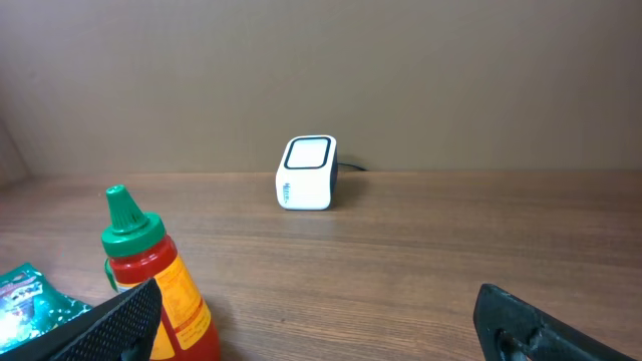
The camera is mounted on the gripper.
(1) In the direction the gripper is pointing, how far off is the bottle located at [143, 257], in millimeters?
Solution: The bottle located at [143, 257] is 105 mm ahead.
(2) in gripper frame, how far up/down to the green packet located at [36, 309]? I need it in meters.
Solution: The up/down offset of the green packet located at [36, 309] from the tool axis, in the gripper's own frame, is 0.206 m down.
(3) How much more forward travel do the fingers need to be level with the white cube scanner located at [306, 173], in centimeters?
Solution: Around 39.6 cm to go.
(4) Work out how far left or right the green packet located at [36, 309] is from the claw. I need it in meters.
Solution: 0.310 m to the left, approximately.
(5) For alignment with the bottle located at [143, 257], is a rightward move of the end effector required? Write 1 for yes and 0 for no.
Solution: 0
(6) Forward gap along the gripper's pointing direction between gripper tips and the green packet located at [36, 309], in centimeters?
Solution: Approx. 18.9 cm.
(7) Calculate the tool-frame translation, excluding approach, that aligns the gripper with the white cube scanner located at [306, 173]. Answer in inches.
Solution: Shift 0.8 in to the left and 5.2 in down.
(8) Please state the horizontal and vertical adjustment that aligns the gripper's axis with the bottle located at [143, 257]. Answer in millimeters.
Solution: In the gripper's own frame, pointing the fingers straight at the bottle located at [143, 257] calls for a shift of 119 mm to the left and 68 mm down.
